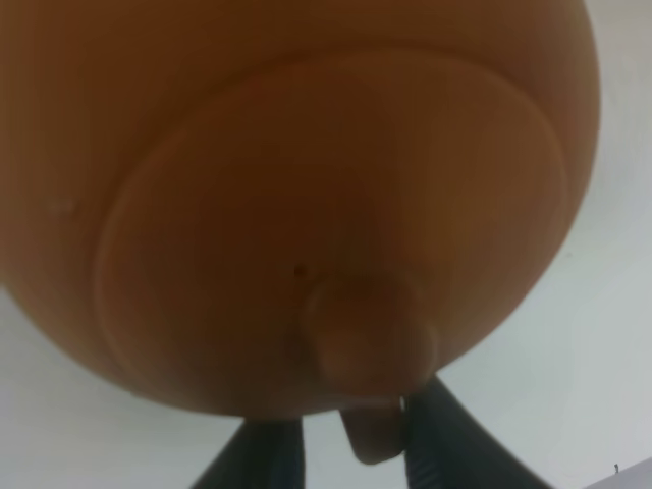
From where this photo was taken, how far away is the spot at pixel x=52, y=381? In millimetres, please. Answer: Approx. 190 millimetres
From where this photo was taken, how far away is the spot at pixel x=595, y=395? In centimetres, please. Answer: Approx. 29.1 centimetres
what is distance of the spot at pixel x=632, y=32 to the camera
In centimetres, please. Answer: Approx. 16.4 centimetres
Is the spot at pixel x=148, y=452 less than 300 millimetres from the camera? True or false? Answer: True
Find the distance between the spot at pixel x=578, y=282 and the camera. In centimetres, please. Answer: Approx. 23.2 centimetres
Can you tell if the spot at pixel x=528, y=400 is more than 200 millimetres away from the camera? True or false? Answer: True
